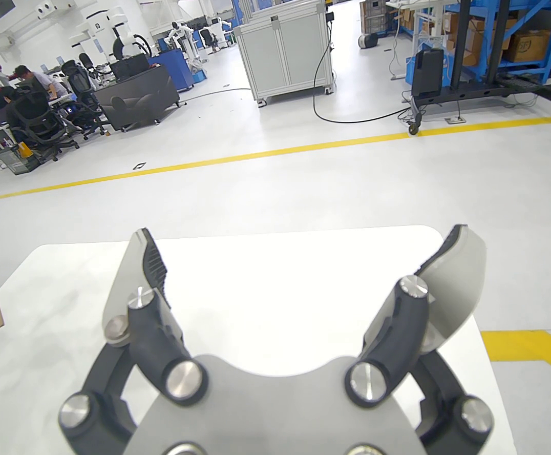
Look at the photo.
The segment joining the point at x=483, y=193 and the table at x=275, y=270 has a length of 52.0 in.
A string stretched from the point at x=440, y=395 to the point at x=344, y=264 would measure 13.4 in.
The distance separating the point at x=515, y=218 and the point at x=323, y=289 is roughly 48.0 in.
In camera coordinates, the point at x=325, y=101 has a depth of 100.4 in.
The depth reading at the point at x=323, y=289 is 15.2 in.
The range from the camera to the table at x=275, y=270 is 17.1 in.
